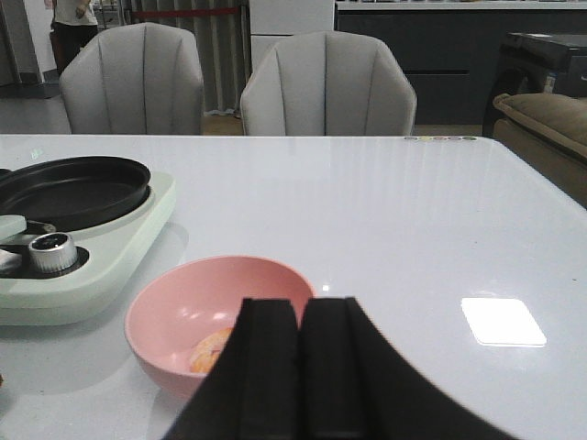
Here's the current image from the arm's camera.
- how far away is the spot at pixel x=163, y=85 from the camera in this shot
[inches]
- I'd say 61.8 in.
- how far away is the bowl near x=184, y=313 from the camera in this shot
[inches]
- I'd say 14.2 in.
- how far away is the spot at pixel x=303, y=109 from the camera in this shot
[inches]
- I'd say 52.3 in.
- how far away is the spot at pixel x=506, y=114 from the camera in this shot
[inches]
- I'd say 64.4 in.
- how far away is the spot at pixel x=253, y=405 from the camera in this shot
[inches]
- I'd say 3.0 in.
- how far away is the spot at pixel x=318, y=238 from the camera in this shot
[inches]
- I'd say 21.0 in.
